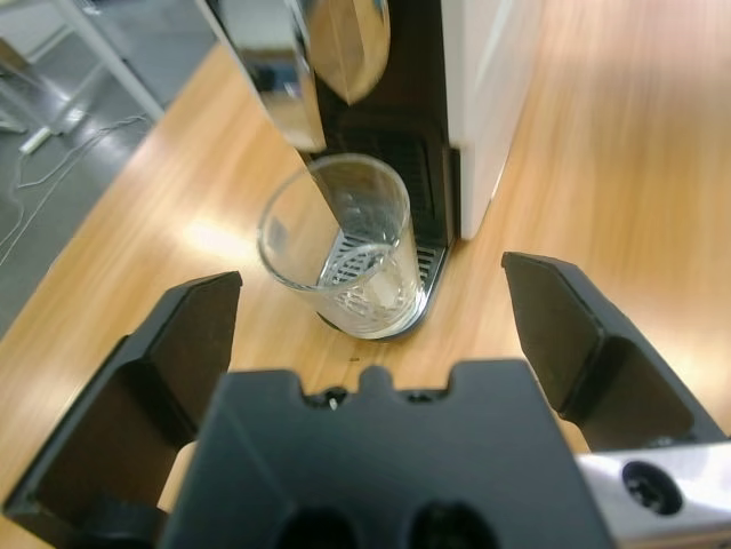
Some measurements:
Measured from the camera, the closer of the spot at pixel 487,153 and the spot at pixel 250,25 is the spot at pixel 250,25.
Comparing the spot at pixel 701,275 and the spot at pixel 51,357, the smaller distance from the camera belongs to the spot at pixel 701,275.
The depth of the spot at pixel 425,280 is 8.8 inches.
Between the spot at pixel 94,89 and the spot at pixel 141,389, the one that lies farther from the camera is the spot at pixel 94,89.
